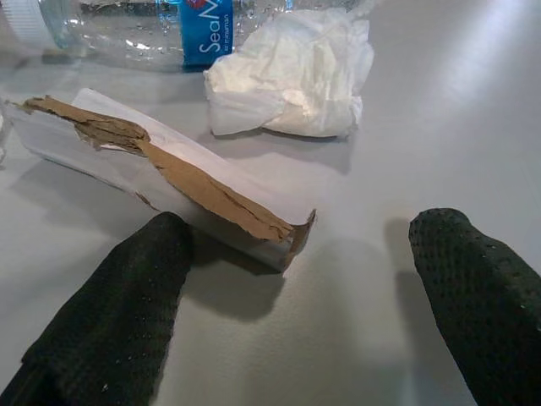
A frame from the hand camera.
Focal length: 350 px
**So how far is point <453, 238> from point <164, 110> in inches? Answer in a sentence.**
A string stretched from point <453, 238> to point <164, 110> would measure 4.8 inches.

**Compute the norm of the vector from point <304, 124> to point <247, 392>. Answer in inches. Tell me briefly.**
Straight-line distance, point <304, 124> to point <247, 392>: 3.7 inches.

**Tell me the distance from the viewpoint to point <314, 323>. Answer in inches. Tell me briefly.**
Along the camera's viewing axis, point <314, 323> is 3.6 inches out.

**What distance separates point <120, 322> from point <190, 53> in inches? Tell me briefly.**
The distance separating point <120, 322> and point <190, 53> is roughly 5.3 inches.

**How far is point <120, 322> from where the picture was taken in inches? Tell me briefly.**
By my estimate, point <120, 322> is 2.4 inches from the camera.

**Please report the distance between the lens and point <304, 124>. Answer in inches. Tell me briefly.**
The range from the camera to point <304, 124> is 5.3 inches.

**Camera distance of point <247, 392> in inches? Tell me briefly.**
Point <247, 392> is at a depth of 3.2 inches.

